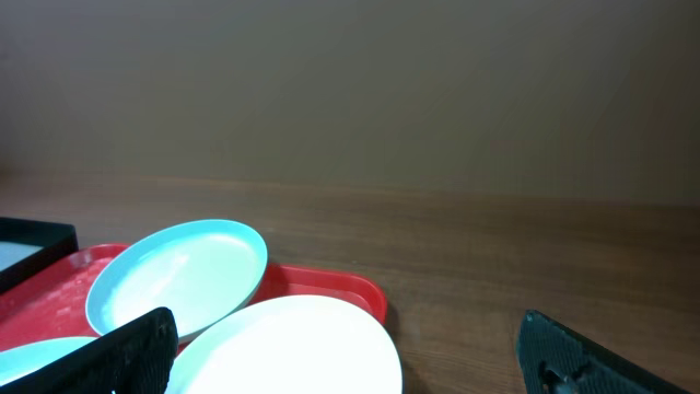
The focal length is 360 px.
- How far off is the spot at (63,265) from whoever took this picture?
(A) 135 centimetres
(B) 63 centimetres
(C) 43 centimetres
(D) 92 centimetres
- (C) 43 centimetres
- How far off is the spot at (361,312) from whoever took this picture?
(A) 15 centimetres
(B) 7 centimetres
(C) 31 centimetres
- (C) 31 centimetres
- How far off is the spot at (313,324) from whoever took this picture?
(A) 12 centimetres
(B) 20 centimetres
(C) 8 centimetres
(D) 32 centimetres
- (D) 32 centimetres
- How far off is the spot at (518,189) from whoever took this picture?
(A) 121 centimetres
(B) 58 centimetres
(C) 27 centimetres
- (B) 58 centimetres
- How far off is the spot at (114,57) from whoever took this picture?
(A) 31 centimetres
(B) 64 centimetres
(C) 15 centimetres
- (B) 64 centimetres
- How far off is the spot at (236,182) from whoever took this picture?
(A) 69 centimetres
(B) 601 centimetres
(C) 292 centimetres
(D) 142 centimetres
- (A) 69 centimetres
